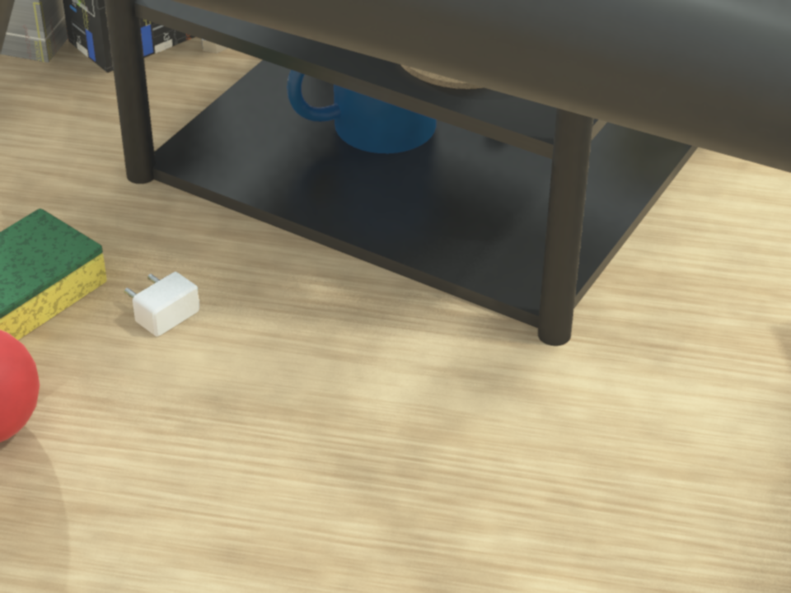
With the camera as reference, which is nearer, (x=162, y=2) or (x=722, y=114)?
(x=722, y=114)

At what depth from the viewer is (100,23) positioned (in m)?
1.23

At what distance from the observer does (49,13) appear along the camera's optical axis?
125.5cm

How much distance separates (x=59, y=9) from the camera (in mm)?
1272

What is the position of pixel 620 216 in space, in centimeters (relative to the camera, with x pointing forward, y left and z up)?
(111.9, -15.1, 5.4)

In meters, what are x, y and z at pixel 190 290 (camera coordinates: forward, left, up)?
(1.042, 0.128, 0.004)

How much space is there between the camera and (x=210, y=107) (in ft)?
3.97

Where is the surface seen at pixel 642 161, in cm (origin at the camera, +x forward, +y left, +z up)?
(116.6, -17.2, 9.5)

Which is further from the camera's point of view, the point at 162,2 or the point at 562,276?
the point at 162,2

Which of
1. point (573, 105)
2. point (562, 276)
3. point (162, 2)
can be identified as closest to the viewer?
point (573, 105)

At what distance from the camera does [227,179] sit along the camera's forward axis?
1146mm

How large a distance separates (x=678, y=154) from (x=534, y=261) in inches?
6.29

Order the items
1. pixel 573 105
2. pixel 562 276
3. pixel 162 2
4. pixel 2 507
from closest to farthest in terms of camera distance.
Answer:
pixel 573 105 < pixel 2 507 < pixel 562 276 < pixel 162 2

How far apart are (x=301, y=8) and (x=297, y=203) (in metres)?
0.62

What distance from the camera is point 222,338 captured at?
104.1 cm

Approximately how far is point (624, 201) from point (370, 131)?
18.2cm

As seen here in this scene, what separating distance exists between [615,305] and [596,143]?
16.2 cm

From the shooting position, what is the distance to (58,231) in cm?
107.0

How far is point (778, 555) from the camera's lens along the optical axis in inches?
35.93

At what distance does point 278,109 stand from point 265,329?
0.23m

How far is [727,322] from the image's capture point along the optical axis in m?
1.05

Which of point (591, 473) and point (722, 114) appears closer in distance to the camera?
point (722, 114)

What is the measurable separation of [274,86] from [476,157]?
16.9cm
